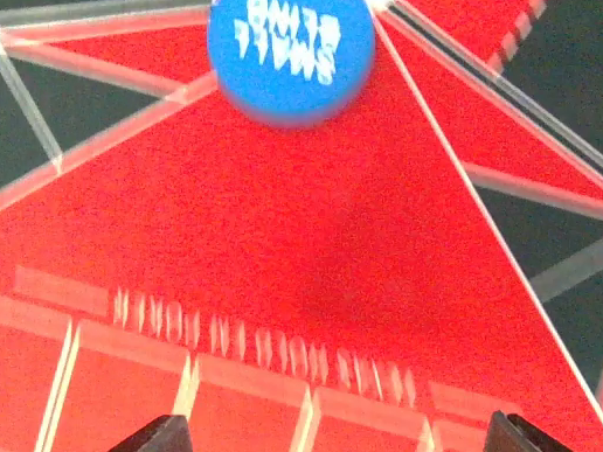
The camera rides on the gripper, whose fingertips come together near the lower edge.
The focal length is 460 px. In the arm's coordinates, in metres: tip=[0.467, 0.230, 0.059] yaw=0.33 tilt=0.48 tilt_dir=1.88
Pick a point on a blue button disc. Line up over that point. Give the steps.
Blue button disc: pixel (292, 57)
Where the gripper would land: (336, 400)
Offset right in the image ~ -0.013 m
Offset up in the image ~ 0.098 m
Image right, in the arm's axes = (cos(yaw), sin(yaw)) = (cos(0.33), sin(0.33)) = (0.946, 0.324)
Image up, in the arm's axes = (-sin(yaw), cos(yaw)) = (-0.324, 0.946)
Move = offset right * image right + offset up * image up = -0.013 * (0.946, 0.324) + 0.098 * (-0.324, 0.946) = (-0.044, 0.088) m
Goal = tip + move = (0.467, 0.230) + (-0.044, 0.088) = (0.423, 0.318) m
Length of the move = sqrt((-0.044)**2 + 0.088**2) = 0.098 m
Already lined up (within 0.02 m)? 0.098 >= 0.02, so no
